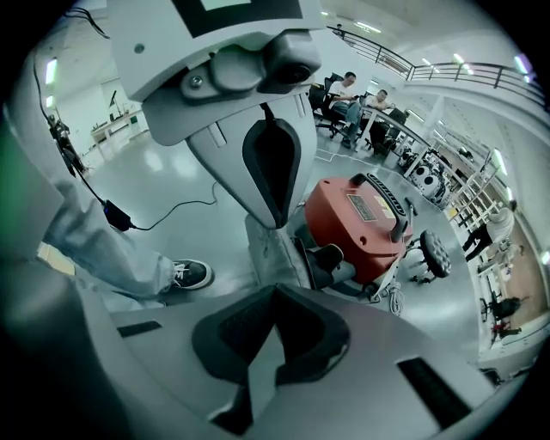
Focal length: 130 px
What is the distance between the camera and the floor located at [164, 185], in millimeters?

about 679 millimeters

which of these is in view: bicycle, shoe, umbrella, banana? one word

Shoe

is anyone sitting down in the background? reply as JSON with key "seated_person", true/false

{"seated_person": true}

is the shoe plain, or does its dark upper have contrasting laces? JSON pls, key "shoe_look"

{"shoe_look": "dark upper with contrasting white laces"}

